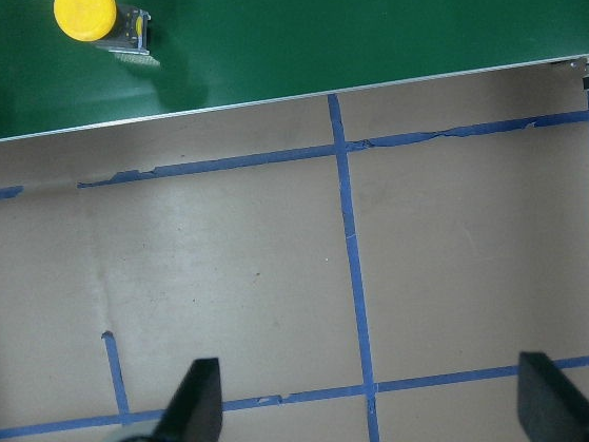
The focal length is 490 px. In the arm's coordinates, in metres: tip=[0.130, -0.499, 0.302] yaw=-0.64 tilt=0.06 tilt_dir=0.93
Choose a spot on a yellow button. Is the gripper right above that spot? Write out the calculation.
Yellow button: at (85, 8)
Where the gripper would land: (343, 232)
Gap right in the image: about -0.160 m
Gap up in the image: about 0.165 m
Image right, in the arm's axes = (cos(yaw), sin(yaw)) = (cos(-0.64), sin(-0.64)) = (0.802, -0.597)
Image up, in the arm's axes = (-sin(yaw), cos(yaw)) = (0.597, 0.802)
Move = gap right * image right + gap up * image up = -0.160 * (0.802, -0.597) + 0.165 * (0.597, 0.802) = (-0.030, 0.228) m
Target = tip + move = (0.130, -0.499) + (-0.030, 0.228) = (0.100, -0.271) m
Distance to move = sqrt((-0.030)^2 + 0.228^2) = 0.230 m
Lined up (within 0.02 m)? 0.230 >= 0.02, so no
